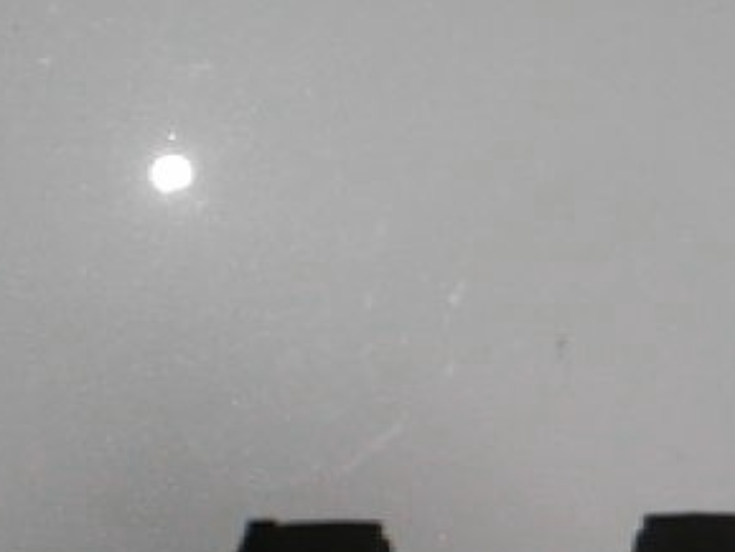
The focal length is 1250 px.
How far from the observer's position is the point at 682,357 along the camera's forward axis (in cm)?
35.1

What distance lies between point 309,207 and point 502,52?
0.08 meters

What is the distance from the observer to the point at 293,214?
1.234 ft

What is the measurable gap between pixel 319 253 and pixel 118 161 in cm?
6.8

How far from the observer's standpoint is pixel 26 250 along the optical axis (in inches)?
14.67

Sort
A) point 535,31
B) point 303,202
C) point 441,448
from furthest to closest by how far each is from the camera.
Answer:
point 535,31 > point 303,202 > point 441,448

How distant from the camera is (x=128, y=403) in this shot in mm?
350

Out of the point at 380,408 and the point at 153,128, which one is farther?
the point at 153,128

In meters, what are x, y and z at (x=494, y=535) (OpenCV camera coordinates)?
(0.034, 0.069, 0.329)

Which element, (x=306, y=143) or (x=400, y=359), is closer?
(x=400, y=359)

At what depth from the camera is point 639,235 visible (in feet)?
1.21

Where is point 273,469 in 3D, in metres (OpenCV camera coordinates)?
(-0.025, 0.052, 0.340)

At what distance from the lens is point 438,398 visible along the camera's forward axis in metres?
0.35

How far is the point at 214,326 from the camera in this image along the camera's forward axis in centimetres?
36.0

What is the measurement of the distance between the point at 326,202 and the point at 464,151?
0.149 ft

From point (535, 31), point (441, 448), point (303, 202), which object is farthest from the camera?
point (535, 31)

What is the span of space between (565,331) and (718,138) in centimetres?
8.4

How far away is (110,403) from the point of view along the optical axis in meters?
0.35

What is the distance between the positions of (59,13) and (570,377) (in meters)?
0.20

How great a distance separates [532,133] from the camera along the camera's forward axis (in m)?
0.39

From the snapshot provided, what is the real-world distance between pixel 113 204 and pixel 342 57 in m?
0.09

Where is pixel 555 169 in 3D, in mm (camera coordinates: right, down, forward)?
(58, -33, 381)
